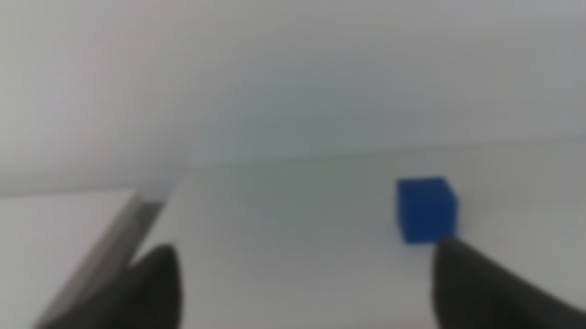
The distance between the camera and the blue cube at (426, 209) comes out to 40.0 centimetres.
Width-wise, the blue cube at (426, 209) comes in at 5.8 centimetres.
